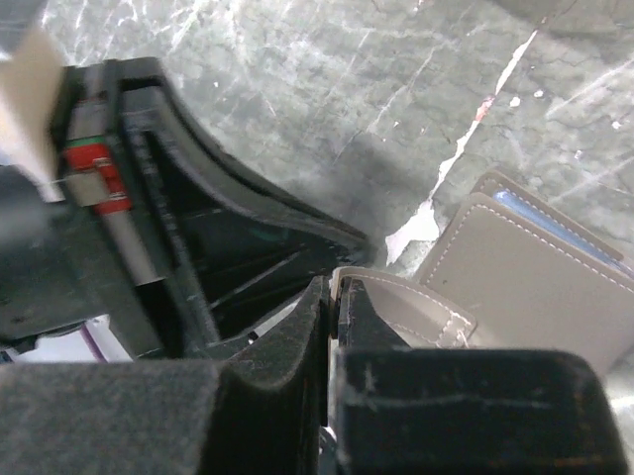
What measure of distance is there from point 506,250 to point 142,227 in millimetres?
126

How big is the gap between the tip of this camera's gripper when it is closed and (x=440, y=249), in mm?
50

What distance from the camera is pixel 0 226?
13.1 cm

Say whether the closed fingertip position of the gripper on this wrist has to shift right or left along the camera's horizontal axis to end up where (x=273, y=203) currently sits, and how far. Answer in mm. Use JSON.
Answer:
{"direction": "left", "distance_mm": 25}

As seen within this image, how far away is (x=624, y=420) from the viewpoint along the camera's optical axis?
0.498 feet

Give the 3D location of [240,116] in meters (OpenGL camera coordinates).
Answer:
(-0.044, 0.070, -0.254)

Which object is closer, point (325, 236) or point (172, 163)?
point (172, 163)

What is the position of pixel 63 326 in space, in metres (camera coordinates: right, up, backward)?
(-0.085, -0.030, -0.153)

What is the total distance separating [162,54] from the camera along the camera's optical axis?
0.947 ft

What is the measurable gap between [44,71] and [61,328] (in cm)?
8.6

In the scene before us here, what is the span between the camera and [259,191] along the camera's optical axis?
170 mm

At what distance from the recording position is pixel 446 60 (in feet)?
0.564

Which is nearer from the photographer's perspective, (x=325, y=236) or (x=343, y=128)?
(x=325, y=236)

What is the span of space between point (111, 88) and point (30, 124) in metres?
0.032

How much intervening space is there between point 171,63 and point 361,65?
14.6 cm

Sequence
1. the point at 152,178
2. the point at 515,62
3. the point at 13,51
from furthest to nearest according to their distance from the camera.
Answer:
1. the point at 515,62
2. the point at 152,178
3. the point at 13,51

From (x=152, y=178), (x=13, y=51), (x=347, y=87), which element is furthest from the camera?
(x=347, y=87)

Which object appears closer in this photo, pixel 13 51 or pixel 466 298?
pixel 13 51

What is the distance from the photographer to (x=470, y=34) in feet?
0.538

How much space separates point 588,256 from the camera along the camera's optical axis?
0.470 feet

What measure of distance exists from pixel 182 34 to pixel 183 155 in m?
0.185

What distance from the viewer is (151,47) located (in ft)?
0.970

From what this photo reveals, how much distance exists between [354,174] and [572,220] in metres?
0.100

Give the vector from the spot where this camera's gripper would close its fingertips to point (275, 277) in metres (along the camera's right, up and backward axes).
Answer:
(-0.026, 0.001, -0.037)

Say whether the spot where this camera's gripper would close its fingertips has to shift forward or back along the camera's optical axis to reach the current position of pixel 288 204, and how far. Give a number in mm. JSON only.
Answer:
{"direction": "forward", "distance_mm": 29}

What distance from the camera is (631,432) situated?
0.151m

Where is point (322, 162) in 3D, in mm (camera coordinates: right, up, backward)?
(3, 38, -222)
